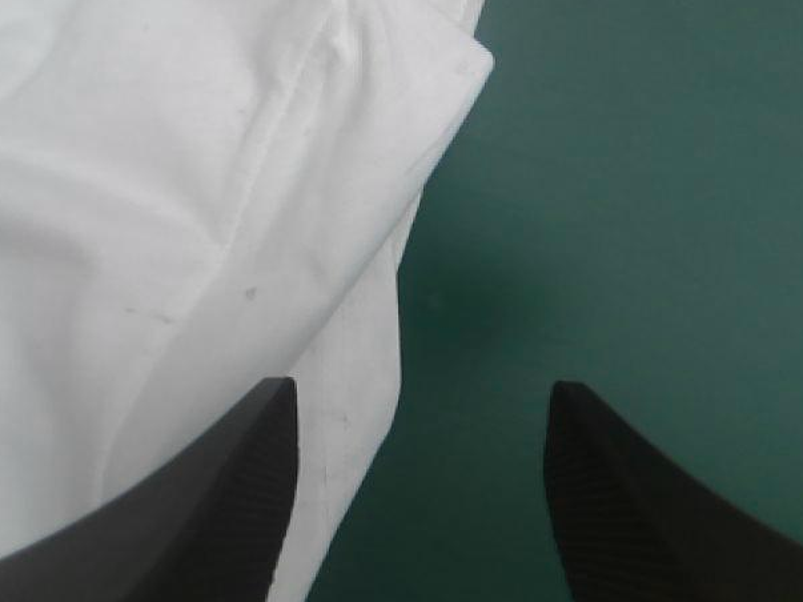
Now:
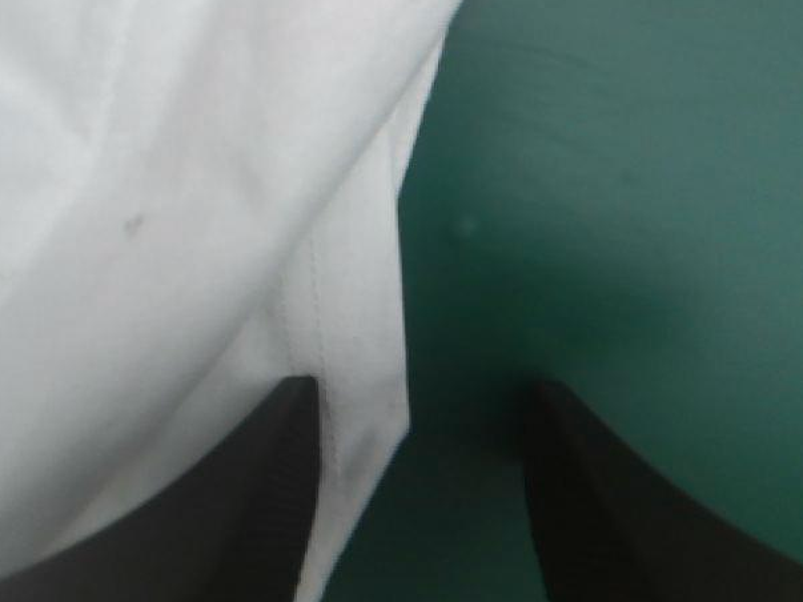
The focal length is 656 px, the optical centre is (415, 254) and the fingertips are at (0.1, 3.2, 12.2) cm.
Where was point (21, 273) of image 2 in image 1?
[184, 320]
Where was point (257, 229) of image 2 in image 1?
[319, 294]
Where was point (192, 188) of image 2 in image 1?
[283, 271]
